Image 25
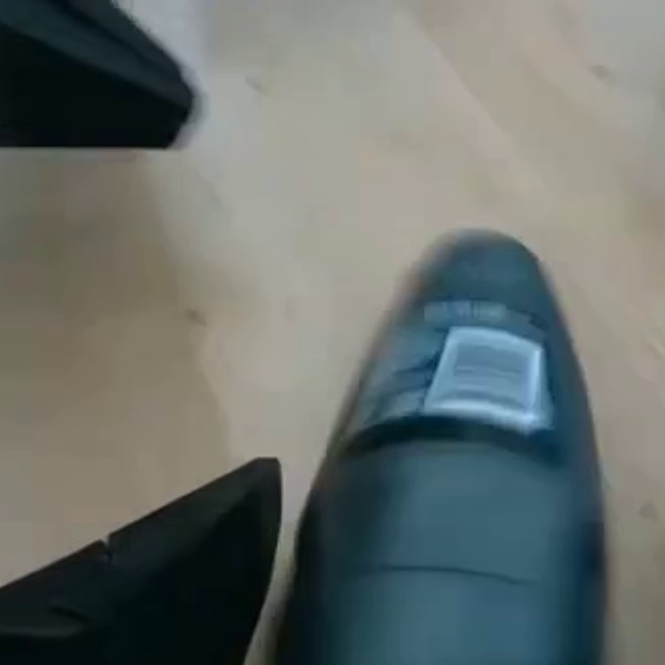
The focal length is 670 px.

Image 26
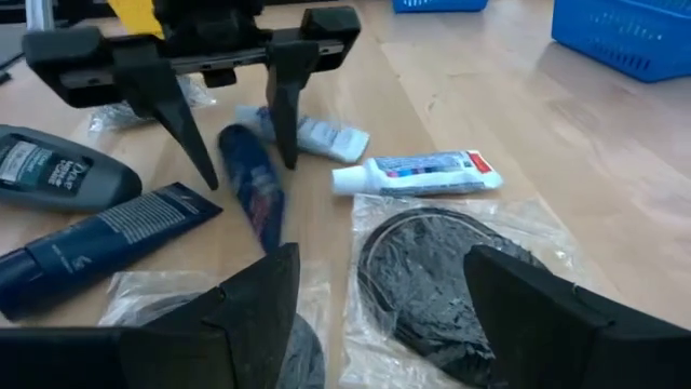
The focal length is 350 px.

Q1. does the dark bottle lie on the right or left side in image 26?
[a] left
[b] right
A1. a

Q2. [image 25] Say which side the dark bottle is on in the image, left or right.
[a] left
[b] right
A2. b

